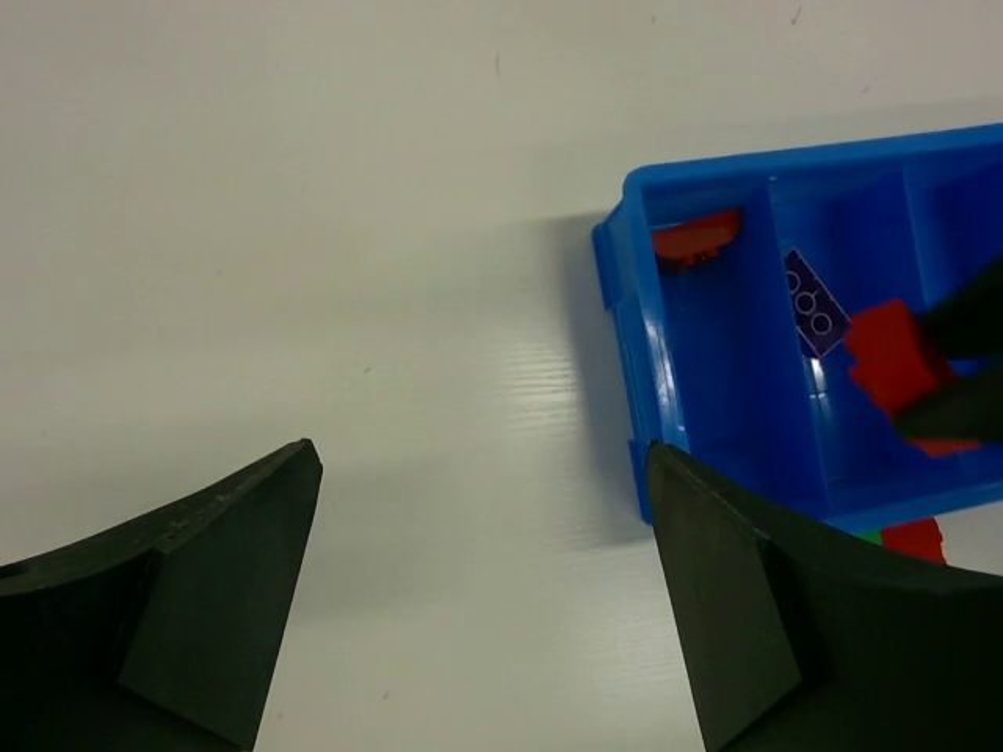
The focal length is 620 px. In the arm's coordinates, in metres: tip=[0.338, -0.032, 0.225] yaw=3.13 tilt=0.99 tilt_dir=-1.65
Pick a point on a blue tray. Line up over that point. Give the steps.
Blue tray: pixel (894, 218)
Spot straight below the gripper: (455, 451)
Gap right in the picture ≈ 0.252 m
Gap up in the picture ≈ 0.132 m
Picture right, in the arm's axes = (cos(yaw), sin(yaw)) = (cos(3.13), sin(3.13)) = (-1.000, 0.012)
Picture up, in the arm's axes = (-sin(yaw), cos(yaw)) = (-0.012, -1.000)
Move = gap right * picture right + gap up * picture up = 0.252 * (-1.000, 0.012) + 0.132 * (-0.012, -1.000) = (-0.254, -0.129) m
New position = tip + move = (0.338, -0.032) + (-0.254, -0.129) = (0.084, -0.161) m
Distance to move = sqrt((-0.254)^2 + (-0.129)^2) = 0.285 m
Lined up before the move (within 0.02 m)? 0.285 >= 0.02, so no
